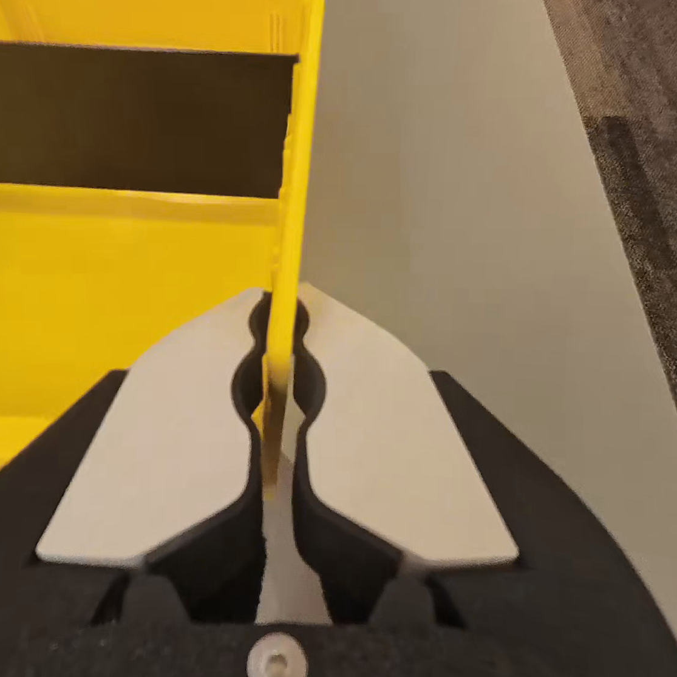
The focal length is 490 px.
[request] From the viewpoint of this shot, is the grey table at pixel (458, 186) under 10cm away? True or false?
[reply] false
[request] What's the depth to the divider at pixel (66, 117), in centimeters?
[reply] 19.4cm
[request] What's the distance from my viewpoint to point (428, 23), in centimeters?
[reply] 32.6cm
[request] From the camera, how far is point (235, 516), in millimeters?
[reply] 68mm
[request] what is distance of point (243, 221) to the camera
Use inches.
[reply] 9.3in
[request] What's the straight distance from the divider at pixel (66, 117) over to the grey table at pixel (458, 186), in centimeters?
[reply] 19.7cm
